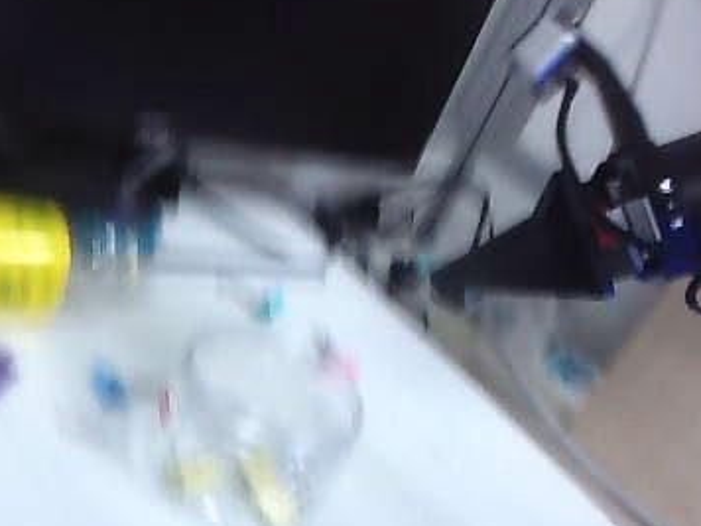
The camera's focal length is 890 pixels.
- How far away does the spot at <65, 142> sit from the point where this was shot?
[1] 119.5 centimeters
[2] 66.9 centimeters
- 2
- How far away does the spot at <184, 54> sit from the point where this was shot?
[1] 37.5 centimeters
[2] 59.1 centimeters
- 2
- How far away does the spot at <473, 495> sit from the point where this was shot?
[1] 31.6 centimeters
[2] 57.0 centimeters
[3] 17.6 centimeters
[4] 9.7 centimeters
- 2
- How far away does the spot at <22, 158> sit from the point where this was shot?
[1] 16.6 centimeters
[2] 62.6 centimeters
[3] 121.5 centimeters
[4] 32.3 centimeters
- 2
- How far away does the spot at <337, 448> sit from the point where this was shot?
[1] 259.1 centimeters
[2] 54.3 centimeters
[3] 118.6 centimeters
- 2
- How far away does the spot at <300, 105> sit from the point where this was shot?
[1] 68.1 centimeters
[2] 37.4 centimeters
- 1
